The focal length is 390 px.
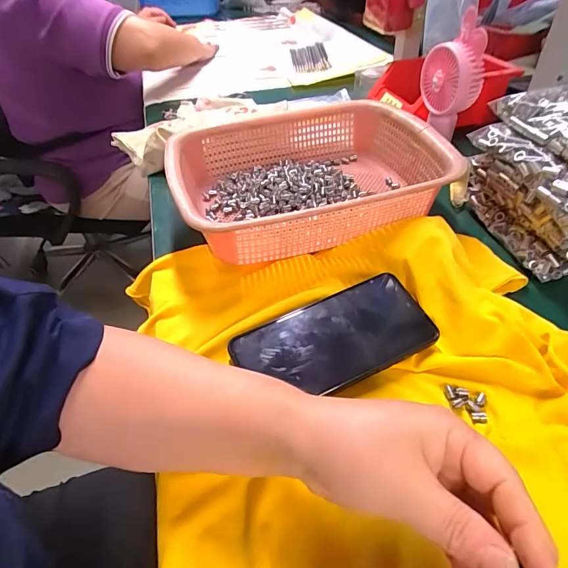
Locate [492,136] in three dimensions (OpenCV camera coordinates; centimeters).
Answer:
(21.1, -14.9, 38.9)

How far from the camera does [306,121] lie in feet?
1.642

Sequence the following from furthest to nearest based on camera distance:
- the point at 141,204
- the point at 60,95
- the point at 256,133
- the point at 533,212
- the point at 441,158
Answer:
the point at 141,204 > the point at 60,95 > the point at 256,133 > the point at 441,158 > the point at 533,212

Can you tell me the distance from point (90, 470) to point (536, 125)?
598 mm

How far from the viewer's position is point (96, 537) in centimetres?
37.7

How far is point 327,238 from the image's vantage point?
1.279ft

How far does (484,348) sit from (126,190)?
93.2cm

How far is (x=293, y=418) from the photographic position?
203mm

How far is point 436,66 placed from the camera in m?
0.450

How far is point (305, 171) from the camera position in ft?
1.532

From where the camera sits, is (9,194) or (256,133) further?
(9,194)

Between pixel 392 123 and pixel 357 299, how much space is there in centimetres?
26.9

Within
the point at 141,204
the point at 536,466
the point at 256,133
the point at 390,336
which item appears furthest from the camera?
the point at 141,204

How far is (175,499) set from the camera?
25.0cm

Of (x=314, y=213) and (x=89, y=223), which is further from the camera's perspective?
(x=89, y=223)

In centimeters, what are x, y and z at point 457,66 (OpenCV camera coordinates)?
(18.9, -23.8, 42.1)

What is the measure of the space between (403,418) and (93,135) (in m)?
0.970

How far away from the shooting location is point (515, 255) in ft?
1.285

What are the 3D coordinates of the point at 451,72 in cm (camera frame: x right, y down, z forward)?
(18.7, -23.7, 43.1)

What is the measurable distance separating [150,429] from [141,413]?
0.038ft

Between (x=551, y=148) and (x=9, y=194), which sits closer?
(x=551, y=148)

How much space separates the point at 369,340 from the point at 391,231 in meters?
0.116

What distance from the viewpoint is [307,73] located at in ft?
2.753
